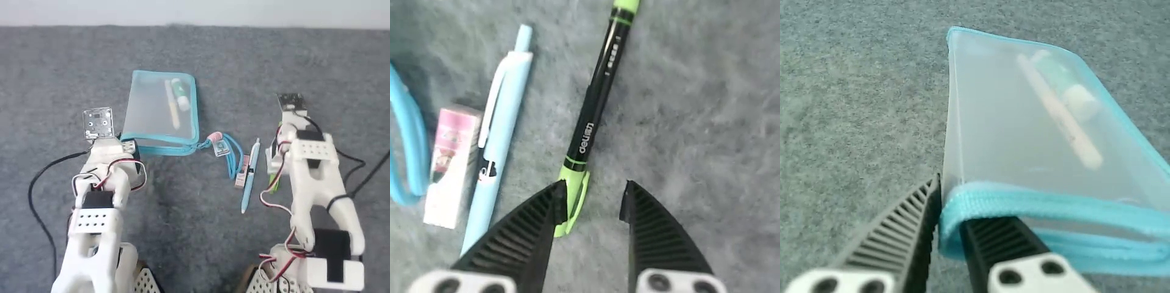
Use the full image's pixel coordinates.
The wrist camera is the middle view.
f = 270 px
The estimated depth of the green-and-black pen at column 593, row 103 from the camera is 129 mm.
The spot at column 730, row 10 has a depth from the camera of 121 mm.
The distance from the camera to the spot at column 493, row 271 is 77 mm.
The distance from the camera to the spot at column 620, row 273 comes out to 156 mm.
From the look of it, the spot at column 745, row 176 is 141 mm from the camera.
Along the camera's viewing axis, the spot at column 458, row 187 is 129 mm out.
